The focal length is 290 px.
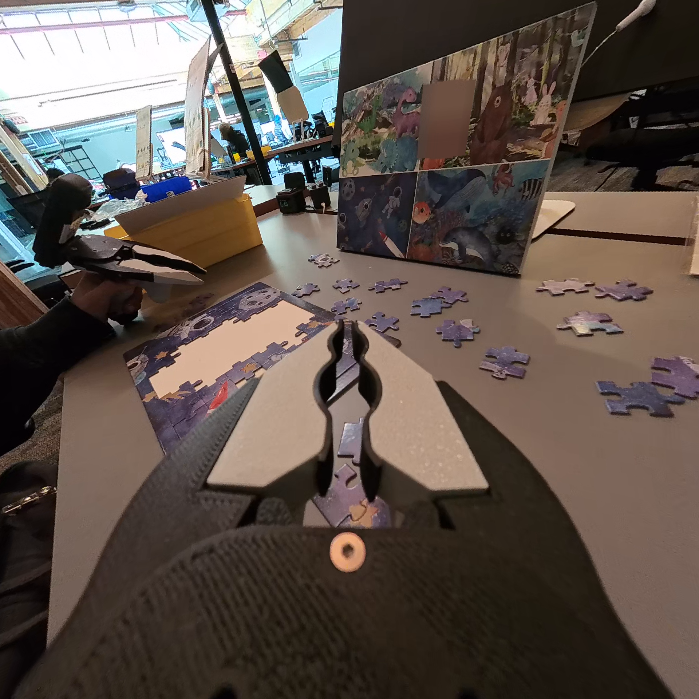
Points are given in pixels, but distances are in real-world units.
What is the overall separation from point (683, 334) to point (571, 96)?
0.229 metres

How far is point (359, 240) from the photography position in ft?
1.562

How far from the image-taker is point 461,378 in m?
0.234

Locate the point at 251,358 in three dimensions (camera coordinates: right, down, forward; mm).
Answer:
(-106, 10, 318)

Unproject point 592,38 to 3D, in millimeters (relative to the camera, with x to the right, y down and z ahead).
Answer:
(218, -280, 264)

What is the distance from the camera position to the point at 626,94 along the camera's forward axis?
0.873 feet

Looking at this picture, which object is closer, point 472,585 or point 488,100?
point 472,585

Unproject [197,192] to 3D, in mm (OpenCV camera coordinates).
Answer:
(-257, -267, 498)

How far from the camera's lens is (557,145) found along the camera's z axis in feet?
0.923

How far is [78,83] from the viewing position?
189.19 inches

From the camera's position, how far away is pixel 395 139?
1.288 ft

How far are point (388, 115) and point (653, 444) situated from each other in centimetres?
44.8

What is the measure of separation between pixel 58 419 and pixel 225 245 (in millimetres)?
1666

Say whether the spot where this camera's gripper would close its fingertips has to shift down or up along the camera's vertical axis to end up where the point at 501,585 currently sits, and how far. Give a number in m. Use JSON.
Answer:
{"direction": "down", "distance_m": 0.052}

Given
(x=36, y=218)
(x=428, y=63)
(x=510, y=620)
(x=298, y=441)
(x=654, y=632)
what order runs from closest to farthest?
(x=510, y=620) < (x=298, y=441) < (x=654, y=632) < (x=428, y=63) < (x=36, y=218)

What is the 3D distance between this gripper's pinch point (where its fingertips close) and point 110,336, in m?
0.465

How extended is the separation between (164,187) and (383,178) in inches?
78.95

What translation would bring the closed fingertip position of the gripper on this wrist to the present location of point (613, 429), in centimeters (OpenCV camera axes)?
(15.9, 6.2, 2.4)

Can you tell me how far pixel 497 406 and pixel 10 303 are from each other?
216.5 cm

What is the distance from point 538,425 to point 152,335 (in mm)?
465

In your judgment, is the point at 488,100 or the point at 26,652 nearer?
the point at 26,652

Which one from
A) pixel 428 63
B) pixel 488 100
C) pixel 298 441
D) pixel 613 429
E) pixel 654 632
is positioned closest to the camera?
pixel 298 441

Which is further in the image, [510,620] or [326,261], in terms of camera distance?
[326,261]

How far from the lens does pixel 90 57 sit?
15.610 ft

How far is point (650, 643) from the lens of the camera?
4.40 inches

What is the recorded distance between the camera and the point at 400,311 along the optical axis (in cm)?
32.8

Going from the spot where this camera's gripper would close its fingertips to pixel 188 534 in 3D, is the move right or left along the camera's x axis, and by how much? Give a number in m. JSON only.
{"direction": "left", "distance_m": 0.031}
